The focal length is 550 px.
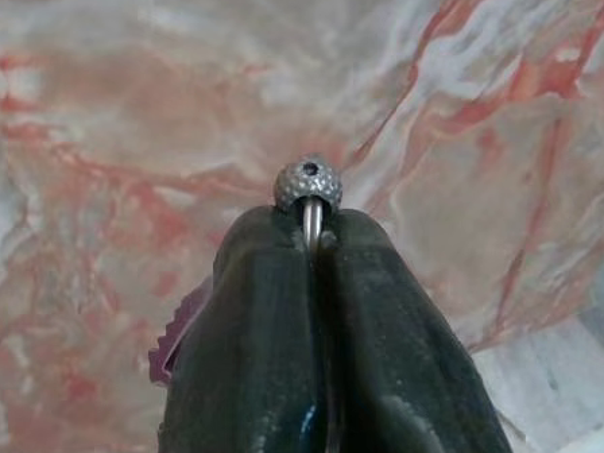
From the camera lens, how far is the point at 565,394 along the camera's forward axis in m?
0.91

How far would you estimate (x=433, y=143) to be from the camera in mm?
416

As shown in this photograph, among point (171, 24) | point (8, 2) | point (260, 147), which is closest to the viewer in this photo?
point (8, 2)

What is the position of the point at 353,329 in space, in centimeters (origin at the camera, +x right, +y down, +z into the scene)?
(0.6, 1.2, 6.5)

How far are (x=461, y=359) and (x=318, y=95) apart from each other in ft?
0.98

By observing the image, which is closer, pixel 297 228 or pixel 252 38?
pixel 297 228

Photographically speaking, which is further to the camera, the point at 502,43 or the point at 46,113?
the point at 502,43

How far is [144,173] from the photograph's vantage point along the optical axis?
331mm

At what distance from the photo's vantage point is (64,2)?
25.1cm

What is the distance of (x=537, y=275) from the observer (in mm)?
625

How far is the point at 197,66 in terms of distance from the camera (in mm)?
300

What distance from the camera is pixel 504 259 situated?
572 millimetres

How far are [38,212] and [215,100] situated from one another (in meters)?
0.13

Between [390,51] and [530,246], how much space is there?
0.32m

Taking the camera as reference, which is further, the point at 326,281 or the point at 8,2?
the point at 8,2

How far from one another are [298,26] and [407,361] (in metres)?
0.28

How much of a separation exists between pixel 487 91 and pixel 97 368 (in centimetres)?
37.1

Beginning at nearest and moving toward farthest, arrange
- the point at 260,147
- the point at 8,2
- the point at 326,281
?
1. the point at 326,281
2. the point at 8,2
3. the point at 260,147

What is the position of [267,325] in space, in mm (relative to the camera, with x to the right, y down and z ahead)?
(-4, 11, 62)

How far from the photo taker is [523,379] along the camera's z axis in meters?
0.92

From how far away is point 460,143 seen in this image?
1.407 feet

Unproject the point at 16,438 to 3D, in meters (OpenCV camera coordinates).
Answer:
(-0.240, 0.179, 0.448)

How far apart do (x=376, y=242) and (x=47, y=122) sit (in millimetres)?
261
